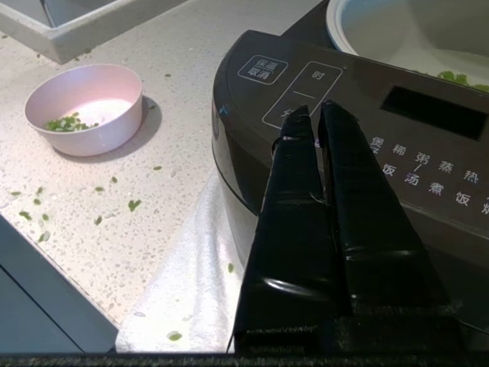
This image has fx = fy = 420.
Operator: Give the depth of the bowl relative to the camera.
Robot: 19 inches
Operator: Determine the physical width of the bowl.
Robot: 5 inches
